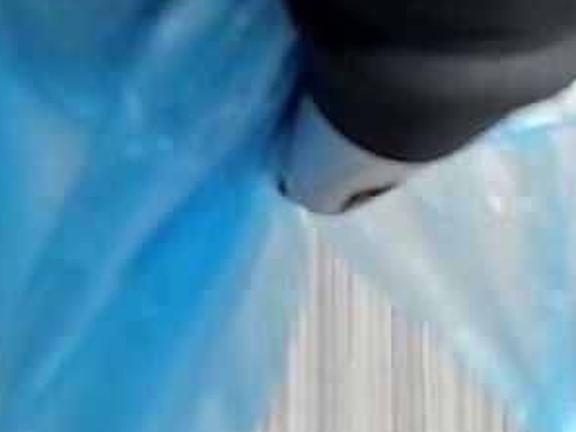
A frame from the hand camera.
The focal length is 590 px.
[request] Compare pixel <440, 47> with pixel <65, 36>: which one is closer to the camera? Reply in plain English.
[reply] Pixel <440, 47>, it seems.
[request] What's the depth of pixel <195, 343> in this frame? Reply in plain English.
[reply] Somewhere near 14.7cm.
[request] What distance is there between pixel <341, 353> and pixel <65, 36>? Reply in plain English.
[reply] Roughly 72.3cm.
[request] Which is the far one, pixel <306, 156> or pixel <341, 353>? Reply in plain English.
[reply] pixel <341, 353>
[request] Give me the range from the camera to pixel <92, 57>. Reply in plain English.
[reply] It's 9.7cm away.
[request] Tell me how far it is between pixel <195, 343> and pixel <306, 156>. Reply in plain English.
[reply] It's about 6.9cm.
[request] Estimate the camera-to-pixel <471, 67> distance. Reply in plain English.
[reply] 6.6cm or so.
